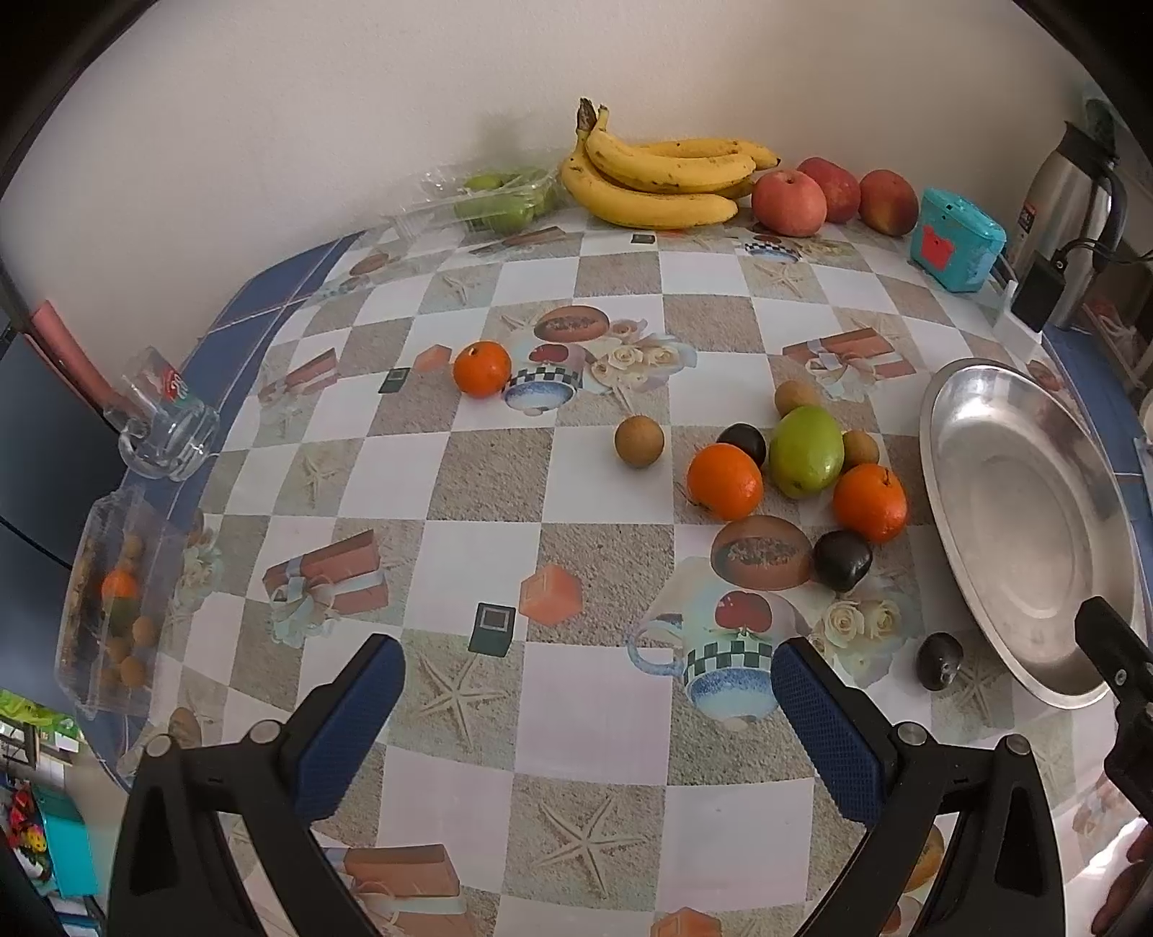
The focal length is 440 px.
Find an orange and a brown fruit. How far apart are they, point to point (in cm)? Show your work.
Orange: pixel (722, 479), depth: about 19.0 cm
Brown fruit: pixel (794, 395), depth: about 21.9 cm
Offset across the image: about 7.3 cm
Depth offset = 21.9 - 19.0 = 2.9 cm
Distance = sqrt(offset across the image^2 + depth offset^2) = sqrt(7.3^2 + 2.9^2) = 7.9 cm
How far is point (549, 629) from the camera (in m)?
0.198
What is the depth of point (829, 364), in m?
0.252
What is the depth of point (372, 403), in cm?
28.8
